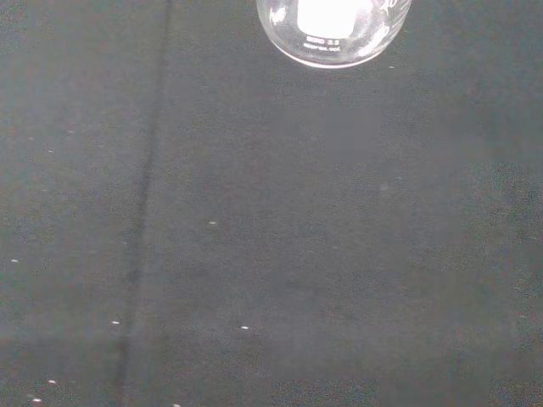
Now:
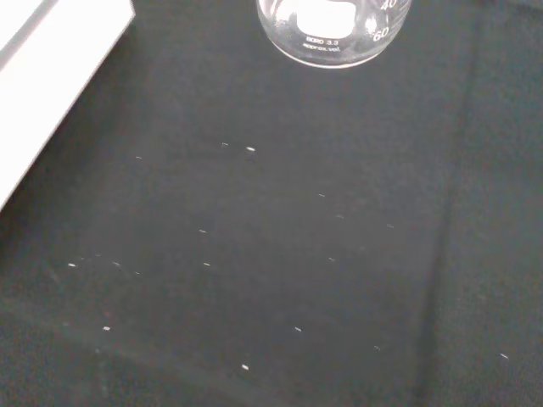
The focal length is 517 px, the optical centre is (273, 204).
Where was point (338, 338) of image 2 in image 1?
[52, 257]
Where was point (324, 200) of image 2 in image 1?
[31, 142]
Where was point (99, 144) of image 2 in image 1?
out of view
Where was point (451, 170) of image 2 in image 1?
[154, 86]
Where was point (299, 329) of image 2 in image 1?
[12, 260]
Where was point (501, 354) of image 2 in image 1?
[209, 224]
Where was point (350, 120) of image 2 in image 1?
[53, 67]
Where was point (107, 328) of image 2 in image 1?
out of view
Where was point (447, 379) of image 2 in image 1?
[160, 259]
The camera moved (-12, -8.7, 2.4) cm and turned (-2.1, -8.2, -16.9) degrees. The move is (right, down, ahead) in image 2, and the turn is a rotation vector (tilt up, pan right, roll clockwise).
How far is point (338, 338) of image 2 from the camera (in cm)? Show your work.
Match in image 1: (52, 257)
Lens distortion: small
With the camera's turn undone = (52, 257) rotated by (2.1, 8.2, 16.9) degrees = (131, 183)
Parallax in x = 131 − 338 = -207 px
Pixels from centre = 131 − 273 = -142 px
Depth = (focal length × move right − pixels from centre × move ahead) ÷ parallax = (517 × (-12) − (-142) × 2.4) ÷ (-207) = (-6204 − (-340.8)) ÷ (-207) = -5863.2 ÷ (-207) = 28.3 cm
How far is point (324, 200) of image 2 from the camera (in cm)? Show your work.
Match in image 1: (31, 142)
Lens distortion: small
With the camera's turn undone = (31, 142) rotated by (2.1, 8.2, 16.9) degrees = (143, 72)
Parallax in x = 143 − 324 = -181 px
Pixels from centre = 143 − 273 = -130 px
Depth = (focal length × move right − pixels from centre × move ahead) ÷ parallax = (517 × (-12) − (-130) × 2.4) ÷ (-181) = (-6204 − (-312)) ÷ (-181) = -5892 ÷ (-181) = 32.6 cm
